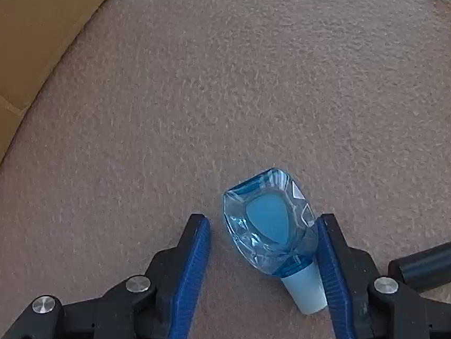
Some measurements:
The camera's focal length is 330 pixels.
(1) Which way must the black cylinder move to reach the blue bottle, left or right?
Solution: Left
(2) Is the blue bottle broader than 2 inches?
Solution: No
